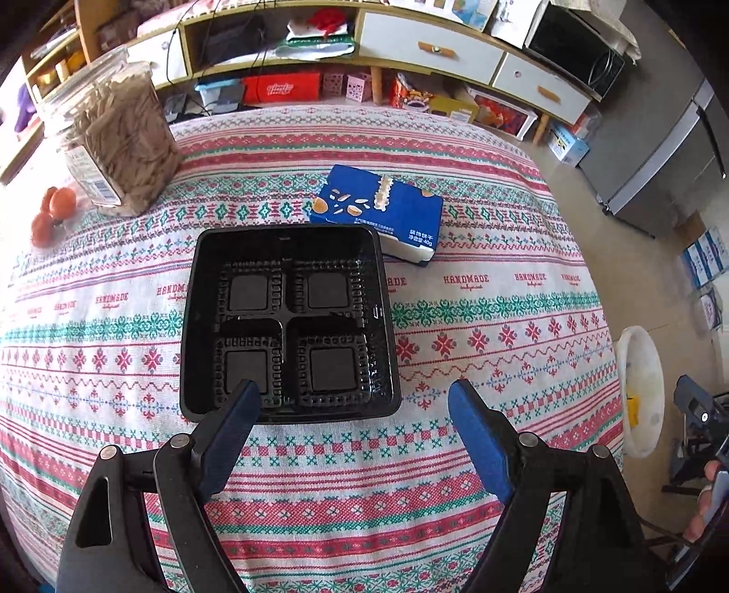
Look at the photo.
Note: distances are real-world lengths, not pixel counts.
direct distance the spot at (278, 470)–the spot at (356, 109):
358 millimetres
the patterned tablecloth @ (479, 319) range from camera:
190 millimetres
the spot at (230, 263) camera depth:
168 millimetres
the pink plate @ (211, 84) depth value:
pink plate not found
the blue biscuit box depth estimate:
185 millimetres
